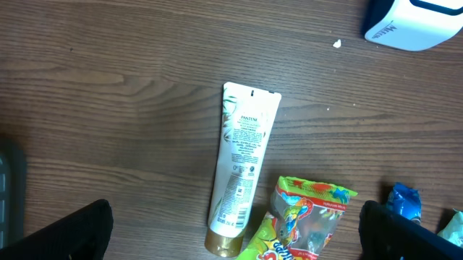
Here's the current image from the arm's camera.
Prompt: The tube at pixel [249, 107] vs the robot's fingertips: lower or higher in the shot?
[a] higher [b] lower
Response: a

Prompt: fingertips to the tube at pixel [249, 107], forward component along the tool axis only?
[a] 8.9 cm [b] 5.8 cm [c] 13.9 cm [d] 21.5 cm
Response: d

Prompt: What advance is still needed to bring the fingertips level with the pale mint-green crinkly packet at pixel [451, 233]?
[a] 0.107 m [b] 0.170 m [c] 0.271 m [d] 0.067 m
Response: b

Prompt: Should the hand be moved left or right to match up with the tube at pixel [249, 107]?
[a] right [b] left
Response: a

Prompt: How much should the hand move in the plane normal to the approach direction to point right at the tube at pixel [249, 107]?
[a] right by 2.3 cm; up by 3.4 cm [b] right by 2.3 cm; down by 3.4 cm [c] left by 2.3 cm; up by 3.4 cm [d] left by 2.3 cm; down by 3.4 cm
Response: b

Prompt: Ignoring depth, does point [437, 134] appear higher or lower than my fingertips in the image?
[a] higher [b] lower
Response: a

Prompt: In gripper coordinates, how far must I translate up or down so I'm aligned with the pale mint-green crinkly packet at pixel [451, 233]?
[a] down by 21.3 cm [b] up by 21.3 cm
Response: a

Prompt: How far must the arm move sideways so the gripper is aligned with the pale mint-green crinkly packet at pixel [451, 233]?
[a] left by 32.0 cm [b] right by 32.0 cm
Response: b

